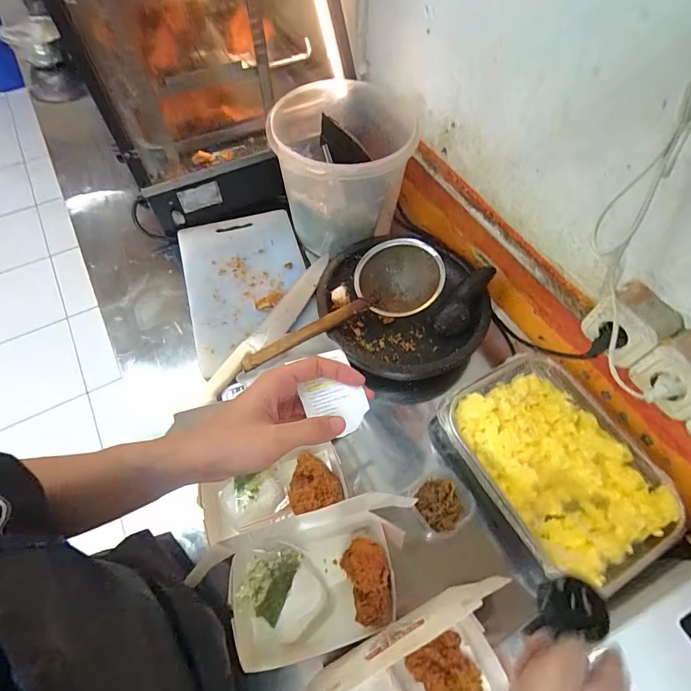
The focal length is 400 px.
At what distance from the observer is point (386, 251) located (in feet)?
2.424

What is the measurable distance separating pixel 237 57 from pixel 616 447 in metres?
0.881

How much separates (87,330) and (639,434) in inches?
80.22

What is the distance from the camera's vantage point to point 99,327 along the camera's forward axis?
184.1cm

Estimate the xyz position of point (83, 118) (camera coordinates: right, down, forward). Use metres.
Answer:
(-0.832, -0.721, 1.283)

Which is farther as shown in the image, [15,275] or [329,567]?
[15,275]

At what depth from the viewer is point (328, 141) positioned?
29.94 inches

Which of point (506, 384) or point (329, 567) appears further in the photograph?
point (506, 384)

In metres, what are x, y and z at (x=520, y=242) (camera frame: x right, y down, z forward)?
(0.280, -0.166, 0.647)

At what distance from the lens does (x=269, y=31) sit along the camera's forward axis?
0.700 m

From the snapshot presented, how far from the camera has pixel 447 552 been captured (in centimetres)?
91.3

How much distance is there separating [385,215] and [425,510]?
54.1 cm

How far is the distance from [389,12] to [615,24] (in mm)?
620

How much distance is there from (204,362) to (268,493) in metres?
0.263

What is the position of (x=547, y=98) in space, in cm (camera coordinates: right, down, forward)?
(26.5, -32.4, 53.0)

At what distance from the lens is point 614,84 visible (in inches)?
17.44

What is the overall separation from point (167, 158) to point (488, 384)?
71.7 centimetres

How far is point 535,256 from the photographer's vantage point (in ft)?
2.073

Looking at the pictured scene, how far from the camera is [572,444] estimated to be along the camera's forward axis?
569mm

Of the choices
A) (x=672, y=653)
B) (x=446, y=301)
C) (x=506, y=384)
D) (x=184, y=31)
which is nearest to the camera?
(x=672, y=653)

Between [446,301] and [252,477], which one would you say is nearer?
[252,477]

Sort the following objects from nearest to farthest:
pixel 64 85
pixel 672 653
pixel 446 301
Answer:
pixel 672 653
pixel 446 301
pixel 64 85

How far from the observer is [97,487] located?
308 mm
